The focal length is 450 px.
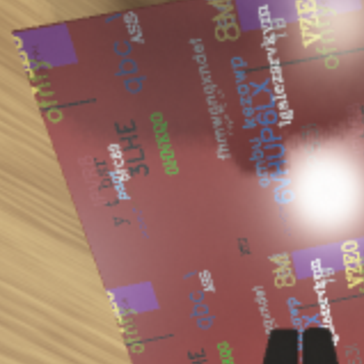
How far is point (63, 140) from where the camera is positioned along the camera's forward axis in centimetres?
19.8

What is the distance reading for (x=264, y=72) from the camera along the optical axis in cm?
17.3

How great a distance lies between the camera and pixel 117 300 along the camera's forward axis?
218 millimetres

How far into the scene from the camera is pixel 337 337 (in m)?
0.204

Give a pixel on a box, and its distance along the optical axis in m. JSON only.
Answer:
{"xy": [280, 179], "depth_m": 0.185}

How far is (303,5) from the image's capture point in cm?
16.2

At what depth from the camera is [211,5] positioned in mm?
169

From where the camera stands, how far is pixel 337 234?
188 mm

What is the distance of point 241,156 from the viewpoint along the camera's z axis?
0.186 metres
